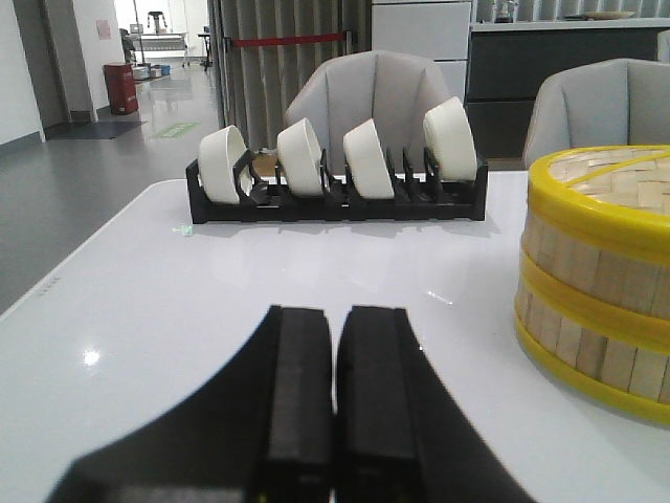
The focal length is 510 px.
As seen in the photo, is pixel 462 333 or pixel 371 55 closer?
pixel 462 333

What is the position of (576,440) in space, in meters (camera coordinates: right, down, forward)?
(0.153, 0.135, 0.330)

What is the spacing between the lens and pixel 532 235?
40.5 cm

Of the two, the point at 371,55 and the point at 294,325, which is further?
the point at 371,55

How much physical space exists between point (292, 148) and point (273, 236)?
12.2 cm

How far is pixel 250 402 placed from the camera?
8.4 cm

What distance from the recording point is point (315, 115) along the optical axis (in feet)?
5.05

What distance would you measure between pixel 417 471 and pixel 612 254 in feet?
1.01

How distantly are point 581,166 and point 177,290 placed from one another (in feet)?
1.29

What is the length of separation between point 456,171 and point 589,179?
312 mm

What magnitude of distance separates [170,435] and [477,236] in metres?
0.60

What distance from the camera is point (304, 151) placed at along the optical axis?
0.68 m

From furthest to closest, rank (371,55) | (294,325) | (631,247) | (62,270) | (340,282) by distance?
(371,55) → (62,270) → (340,282) → (631,247) → (294,325)

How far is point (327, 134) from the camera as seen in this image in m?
1.58

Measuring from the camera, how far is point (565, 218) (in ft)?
1.17

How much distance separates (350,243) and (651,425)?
363mm

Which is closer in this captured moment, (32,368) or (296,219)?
(32,368)

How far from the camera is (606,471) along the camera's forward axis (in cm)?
30.8

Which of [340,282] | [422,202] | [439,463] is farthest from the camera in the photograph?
[422,202]

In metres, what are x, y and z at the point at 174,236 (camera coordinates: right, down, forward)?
(-0.209, 0.011, 0.667)

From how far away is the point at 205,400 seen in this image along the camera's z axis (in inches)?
3.29

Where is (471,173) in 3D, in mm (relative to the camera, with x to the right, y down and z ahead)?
(180, -72, 682)

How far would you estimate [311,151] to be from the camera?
0.71 metres
